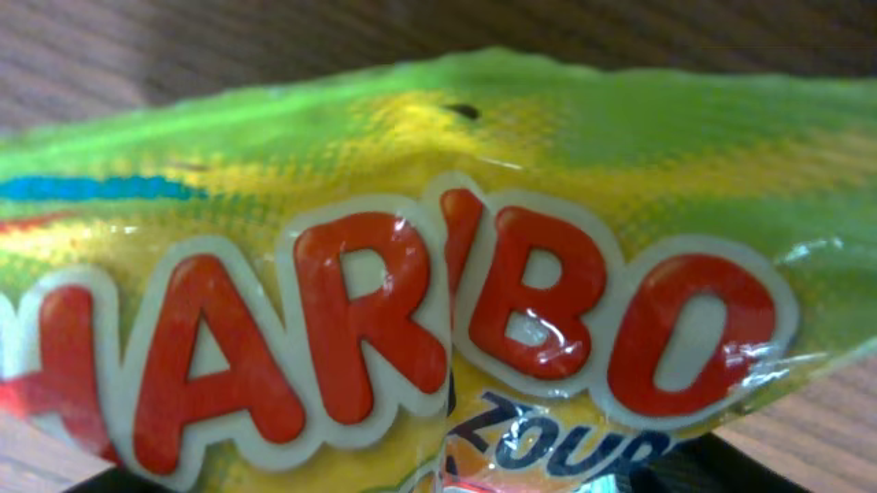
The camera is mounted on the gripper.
In image space from the wrist cam, does the gripper go up or down toward the gummy packet?
Options: up | down
-> up
If I wanted my jaws lined up with the gummy packet, how far would I slide sideways?
Options: left 2.1 cm | right 2.1 cm
-> right 2.1 cm
